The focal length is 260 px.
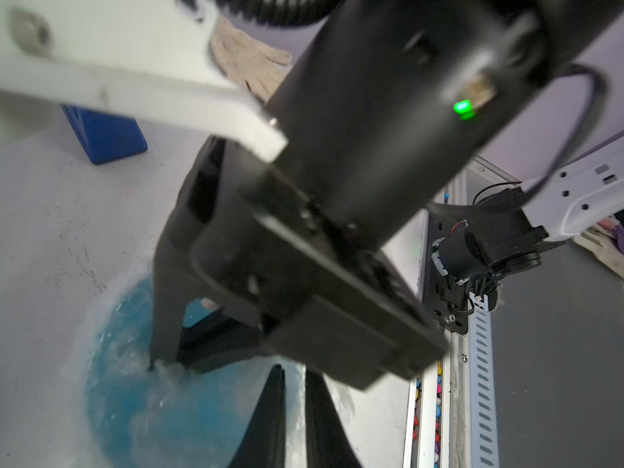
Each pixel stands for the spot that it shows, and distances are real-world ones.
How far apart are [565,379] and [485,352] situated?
0.513 feet

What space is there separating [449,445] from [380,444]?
0.094 m

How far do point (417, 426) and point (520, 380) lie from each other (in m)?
0.195

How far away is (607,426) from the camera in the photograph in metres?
0.417

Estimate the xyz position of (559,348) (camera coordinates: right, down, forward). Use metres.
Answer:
(0.406, 0.175, 0.450)

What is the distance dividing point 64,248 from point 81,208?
1.69 inches

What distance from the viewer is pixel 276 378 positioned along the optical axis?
5.9cm

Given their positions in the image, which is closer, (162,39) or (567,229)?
(162,39)

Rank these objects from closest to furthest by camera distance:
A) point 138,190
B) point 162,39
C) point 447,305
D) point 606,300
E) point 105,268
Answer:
point 162,39 → point 105,268 → point 138,190 → point 447,305 → point 606,300

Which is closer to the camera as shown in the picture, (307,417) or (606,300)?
(307,417)

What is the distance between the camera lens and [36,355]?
8.21 inches

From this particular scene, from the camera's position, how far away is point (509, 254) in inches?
12.79

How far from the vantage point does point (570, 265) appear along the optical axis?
22.34 inches

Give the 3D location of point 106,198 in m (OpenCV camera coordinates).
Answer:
(-0.228, -0.037, 0.280)

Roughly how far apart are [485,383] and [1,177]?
2.007ft

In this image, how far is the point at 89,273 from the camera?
24.6 cm

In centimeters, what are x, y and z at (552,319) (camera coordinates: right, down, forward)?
(41.6, 13.8, 47.4)

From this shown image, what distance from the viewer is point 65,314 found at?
0.226 meters

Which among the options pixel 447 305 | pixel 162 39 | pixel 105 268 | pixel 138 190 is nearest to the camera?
pixel 162 39

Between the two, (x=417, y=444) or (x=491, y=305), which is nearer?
(x=417, y=444)

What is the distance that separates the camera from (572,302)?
51.5cm

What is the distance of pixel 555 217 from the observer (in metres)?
0.284

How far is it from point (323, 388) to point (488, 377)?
0.415 meters
